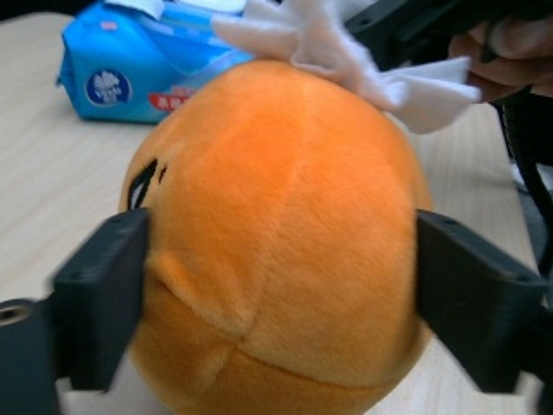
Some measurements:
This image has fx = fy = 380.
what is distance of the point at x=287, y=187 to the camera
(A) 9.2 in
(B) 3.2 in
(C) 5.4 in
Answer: (B)
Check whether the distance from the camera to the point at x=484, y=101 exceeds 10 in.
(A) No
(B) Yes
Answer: (A)
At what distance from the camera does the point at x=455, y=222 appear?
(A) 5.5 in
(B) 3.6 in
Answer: (B)
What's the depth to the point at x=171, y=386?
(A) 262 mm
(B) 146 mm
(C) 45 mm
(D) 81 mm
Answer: (D)
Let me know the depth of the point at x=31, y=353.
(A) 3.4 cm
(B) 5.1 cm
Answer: (B)
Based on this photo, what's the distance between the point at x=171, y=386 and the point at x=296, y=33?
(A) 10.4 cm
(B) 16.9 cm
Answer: (A)
